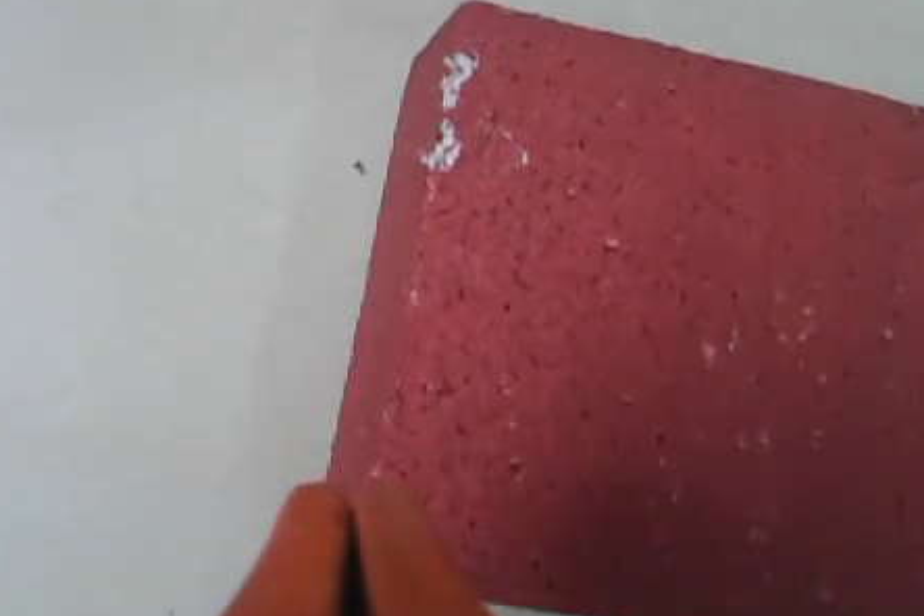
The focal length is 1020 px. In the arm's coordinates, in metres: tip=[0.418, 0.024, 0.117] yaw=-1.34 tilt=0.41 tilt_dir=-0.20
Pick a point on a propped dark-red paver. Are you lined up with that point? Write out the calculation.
Propped dark-red paver: at (679, 371)
Where the gripper would land: (251, 430)
Gap right in the image ≈ 0.081 m
Gap up in the image ≈ 0.017 m
Image right, in the arm's axes = (cos(yaw), sin(yaw)) = (cos(-1.34), sin(-1.34)) = (0.229, -0.973)
Image up, in the arm's axes = (-sin(yaw), cos(yaw)) = (0.973, 0.229)
Move = gap right · image right + gap up · image up = 0.081 · (0.229, -0.973) + 0.017 · (0.973, 0.229) = (0.035, -0.075) m
Target = tip + move = (0.418, 0.024) + (0.035, -0.075) = (0.453, -0.051) m
Distance to move = √(0.035² + (-0.075)²) = 0.083 m
Lined up (within 0.02 m)? 0.083 ≥ 0.02, so no
